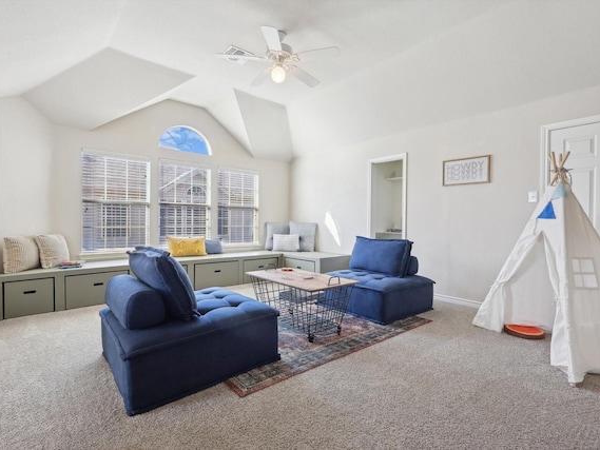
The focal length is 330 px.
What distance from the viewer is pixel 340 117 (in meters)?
5.32

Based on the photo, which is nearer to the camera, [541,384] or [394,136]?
[541,384]

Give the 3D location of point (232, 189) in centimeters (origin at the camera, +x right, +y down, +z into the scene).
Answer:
(-131, -69, 637)

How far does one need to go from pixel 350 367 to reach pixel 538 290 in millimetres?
2086

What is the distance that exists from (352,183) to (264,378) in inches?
161

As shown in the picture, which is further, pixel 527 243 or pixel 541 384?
pixel 527 243

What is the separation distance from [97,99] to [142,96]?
0.54 metres

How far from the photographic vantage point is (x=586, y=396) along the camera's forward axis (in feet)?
6.96

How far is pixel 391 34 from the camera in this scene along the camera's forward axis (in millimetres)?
3421

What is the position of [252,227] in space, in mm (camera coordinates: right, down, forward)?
(-969, 43, 6710)

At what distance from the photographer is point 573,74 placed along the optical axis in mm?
3313

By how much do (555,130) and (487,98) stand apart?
79 cm

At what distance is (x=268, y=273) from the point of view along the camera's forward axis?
3.61 m

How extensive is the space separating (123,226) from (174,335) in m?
3.76

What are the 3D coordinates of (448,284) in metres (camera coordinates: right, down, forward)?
(2.03, 0.81, 4.50)

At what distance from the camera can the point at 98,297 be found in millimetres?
4260

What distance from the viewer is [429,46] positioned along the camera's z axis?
11.9 ft

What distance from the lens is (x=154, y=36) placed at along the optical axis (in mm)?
3451

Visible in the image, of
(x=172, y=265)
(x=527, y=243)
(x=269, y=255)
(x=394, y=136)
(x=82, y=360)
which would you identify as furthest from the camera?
(x=269, y=255)

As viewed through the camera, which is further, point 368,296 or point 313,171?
point 313,171

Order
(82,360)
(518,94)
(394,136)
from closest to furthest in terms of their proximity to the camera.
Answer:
(82,360), (518,94), (394,136)

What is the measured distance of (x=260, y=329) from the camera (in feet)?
8.03

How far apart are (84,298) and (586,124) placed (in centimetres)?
602
